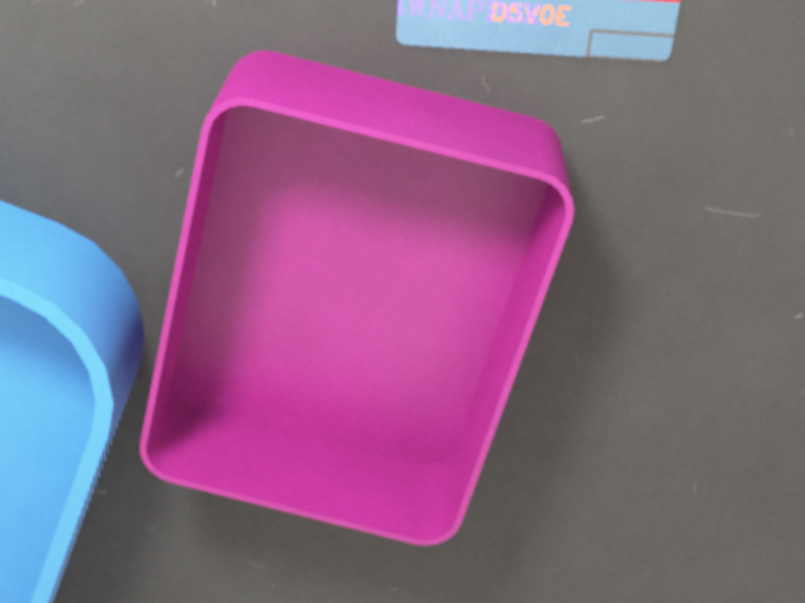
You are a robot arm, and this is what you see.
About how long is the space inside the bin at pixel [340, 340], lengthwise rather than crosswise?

around 13.9 centimetres

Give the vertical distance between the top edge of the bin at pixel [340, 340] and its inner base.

around 4.6 centimetres

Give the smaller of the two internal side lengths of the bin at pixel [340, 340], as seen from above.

around 10.9 centimetres

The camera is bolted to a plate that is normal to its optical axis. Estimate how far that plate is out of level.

around 28°

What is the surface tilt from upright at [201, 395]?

around 90°

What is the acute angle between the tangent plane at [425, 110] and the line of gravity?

around 0°

